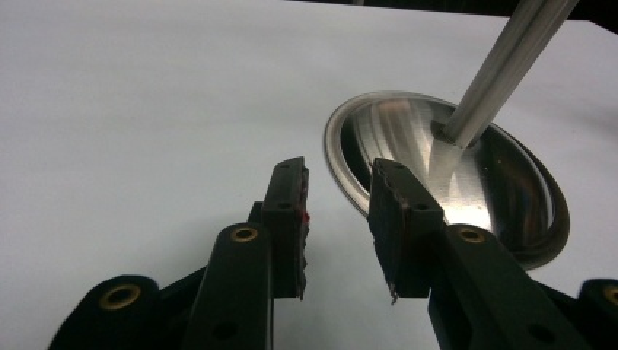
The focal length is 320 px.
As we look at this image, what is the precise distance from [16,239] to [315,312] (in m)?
0.12

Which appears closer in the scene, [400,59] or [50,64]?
[50,64]

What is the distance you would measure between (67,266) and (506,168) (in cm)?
22.6

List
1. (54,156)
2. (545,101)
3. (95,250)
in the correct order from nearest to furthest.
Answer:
(95,250) < (54,156) < (545,101)

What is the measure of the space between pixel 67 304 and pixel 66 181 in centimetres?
5.8

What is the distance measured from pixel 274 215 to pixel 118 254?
8.4cm

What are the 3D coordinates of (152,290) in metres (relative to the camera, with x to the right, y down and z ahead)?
(-0.026, 0.019, 0.053)

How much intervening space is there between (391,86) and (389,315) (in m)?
0.18

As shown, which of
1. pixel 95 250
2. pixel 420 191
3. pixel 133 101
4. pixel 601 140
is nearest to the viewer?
pixel 420 191

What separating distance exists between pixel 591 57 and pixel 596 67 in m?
0.03

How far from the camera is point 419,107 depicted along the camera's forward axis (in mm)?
225

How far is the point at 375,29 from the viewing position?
332mm

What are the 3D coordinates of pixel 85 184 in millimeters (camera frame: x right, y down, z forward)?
(-99, 4, 139)

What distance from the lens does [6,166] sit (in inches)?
5.44

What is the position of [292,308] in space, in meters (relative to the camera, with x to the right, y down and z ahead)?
(-0.006, 0.049, 0.117)

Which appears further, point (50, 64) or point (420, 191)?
point (50, 64)

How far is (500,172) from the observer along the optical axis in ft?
0.62

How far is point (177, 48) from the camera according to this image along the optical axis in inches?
9.21

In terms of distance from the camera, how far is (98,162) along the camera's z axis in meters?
0.15

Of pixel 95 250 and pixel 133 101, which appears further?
pixel 133 101

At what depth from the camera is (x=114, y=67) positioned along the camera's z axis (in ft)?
0.67

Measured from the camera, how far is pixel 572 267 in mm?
155

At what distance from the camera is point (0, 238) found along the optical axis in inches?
4.59
